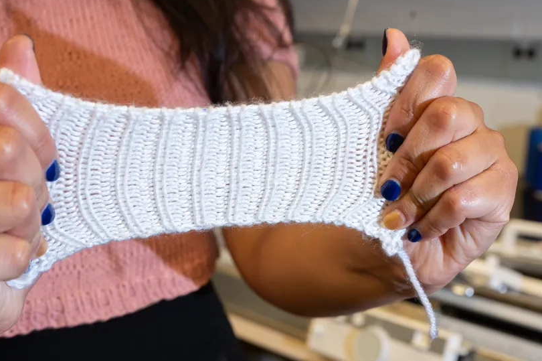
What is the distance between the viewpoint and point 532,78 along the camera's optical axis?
139 centimetres

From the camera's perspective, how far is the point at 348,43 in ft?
5.49

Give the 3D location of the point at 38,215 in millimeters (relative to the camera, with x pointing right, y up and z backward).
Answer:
(-137, -20, -339)

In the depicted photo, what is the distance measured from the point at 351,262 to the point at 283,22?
0.26 meters

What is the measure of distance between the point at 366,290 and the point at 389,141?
5.1 inches

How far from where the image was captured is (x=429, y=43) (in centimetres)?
152

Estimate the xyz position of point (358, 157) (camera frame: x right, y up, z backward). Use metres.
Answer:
(0.07, 0.02, -0.45)

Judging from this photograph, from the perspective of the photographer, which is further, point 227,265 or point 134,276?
point 227,265

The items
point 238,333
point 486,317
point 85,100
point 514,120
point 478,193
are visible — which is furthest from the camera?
point 514,120

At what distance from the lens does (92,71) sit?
48cm

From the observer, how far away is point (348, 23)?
162cm

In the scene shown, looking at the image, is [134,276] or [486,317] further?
[486,317]

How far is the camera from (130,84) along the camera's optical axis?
1.62 ft

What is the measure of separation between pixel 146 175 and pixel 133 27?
0.16 m

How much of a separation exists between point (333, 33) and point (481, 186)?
1371 mm

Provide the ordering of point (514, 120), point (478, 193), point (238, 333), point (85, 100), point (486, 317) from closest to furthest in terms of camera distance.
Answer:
1. point (478, 193)
2. point (85, 100)
3. point (486, 317)
4. point (238, 333)
5. point (514, 120)

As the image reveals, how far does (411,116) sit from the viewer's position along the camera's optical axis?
41cm

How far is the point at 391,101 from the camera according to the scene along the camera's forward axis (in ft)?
1.38

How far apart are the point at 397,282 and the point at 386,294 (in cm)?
2

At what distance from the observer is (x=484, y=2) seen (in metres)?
1.35

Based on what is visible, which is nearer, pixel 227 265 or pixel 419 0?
pixel 227 265

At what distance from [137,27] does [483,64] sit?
3.76 ft

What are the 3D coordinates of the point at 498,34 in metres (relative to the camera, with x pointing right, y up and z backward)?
(0.52, 0.33, -1.35)
